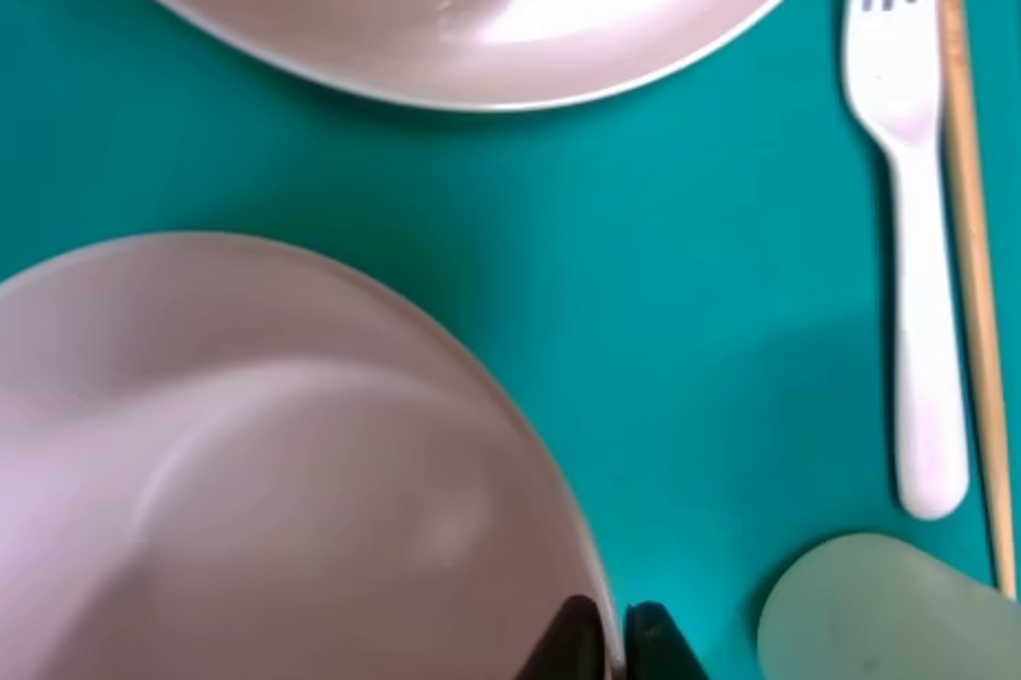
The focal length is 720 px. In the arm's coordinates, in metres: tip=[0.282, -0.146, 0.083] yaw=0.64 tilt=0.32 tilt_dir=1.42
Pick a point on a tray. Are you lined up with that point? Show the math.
Tray: pixel (725, 308)
Going straight down, the gripper lands at: (529, 429)
Error right in the picture ≈ 0.050 m
Error up in the picture ≈ 0.030 m
Picture right, in the arm's axes = (cos(yaw), sin(yaw)) = (cos(0.64), sin(0.64)) = (0.802, 0.597)
Picture up, in the arm's axes = (-sin(yaw), cos(yaw)) = (-0.597, 0.802)
Move = error right · picture right + error up · picture up = 0.050 · (0.802, 0.597) + 0.030 · (-0.597, 0.802) = (0.022, 0.054) m
Target = tip + move = (0.282, -0.146) + (0.022, 0.054) = (0.304, -0.092) m
Distance to move = √(0.022² + 0.054²) = 0.058 m
Lined up (within 0.02 m)? 0.058 ≥ 0.02, so no
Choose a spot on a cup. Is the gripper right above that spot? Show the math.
Cup: pixel (946, 674)
Going straight down, the gripper lands at: (529, 429)
Error right in the picture ≈ 0.075 m
Error up in the picture ≈ -0.036 m
Picture right, in the arm's axes = (cos(yaw), sin(yaw)) = (cos(0.64), sin(0.64)) = (0.802, 0.597)
Picture up, in the arm's axes = (-sin(yaw), cos(yaw)) = (-0.597, 0.802)
Move = error right · picture right + error up · picture up = 0.075 · (0.802, 0.597) + (-0.036) · (-0.597, 0.802) = (0.082, 0.016) m
Target = tip + move = (0.282, -0.146) + (0.082, 0.016) = (0.364, -0.130) m
Distance to move = √(0.082² + 0.016²) = 0.084 m
Lined up (within 0.02 m)? 0.084 ≥ 0.02, so no
